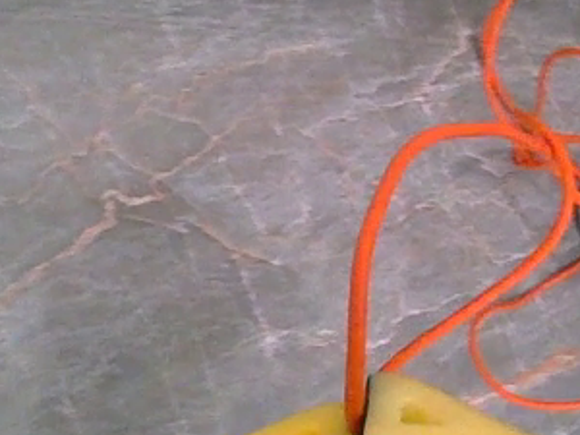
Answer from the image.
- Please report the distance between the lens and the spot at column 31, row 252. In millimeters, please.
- 191 mm
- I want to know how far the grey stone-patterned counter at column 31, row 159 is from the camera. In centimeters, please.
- 19.1 cm
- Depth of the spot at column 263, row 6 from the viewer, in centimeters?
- 20.0 cm
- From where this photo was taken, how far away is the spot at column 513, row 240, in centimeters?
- 21.3 cm
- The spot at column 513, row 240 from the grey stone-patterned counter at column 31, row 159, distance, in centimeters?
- 13.0 cm
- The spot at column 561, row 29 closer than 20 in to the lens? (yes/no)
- yes
